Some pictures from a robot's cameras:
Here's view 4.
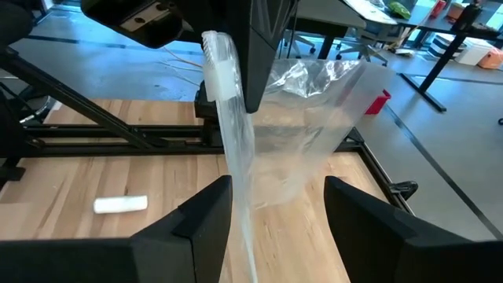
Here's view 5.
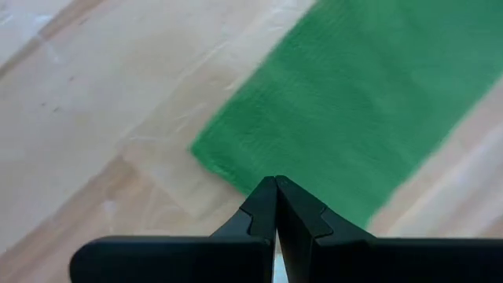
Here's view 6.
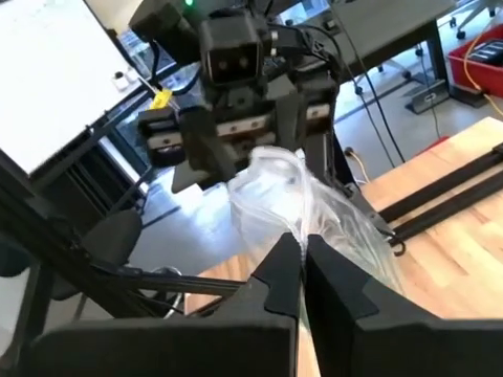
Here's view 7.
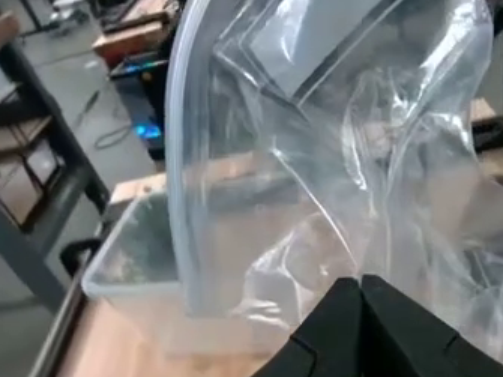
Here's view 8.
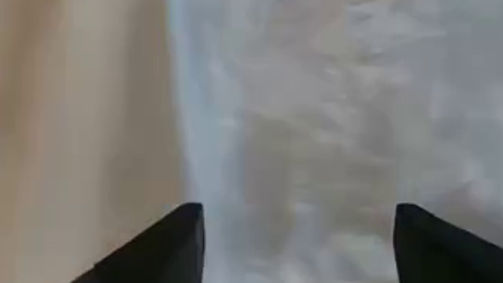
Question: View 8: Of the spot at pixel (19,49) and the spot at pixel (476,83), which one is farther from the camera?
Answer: The spot at pixel (19,49)

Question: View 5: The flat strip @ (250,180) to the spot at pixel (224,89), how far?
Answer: 4.1 cm

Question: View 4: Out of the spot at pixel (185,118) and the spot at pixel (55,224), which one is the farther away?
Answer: The spot at pixel (185,118)

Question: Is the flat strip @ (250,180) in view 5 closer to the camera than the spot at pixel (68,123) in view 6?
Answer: Yes

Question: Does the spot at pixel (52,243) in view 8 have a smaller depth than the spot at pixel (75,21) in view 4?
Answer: Yes

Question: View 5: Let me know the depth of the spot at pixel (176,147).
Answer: 10.4 cm

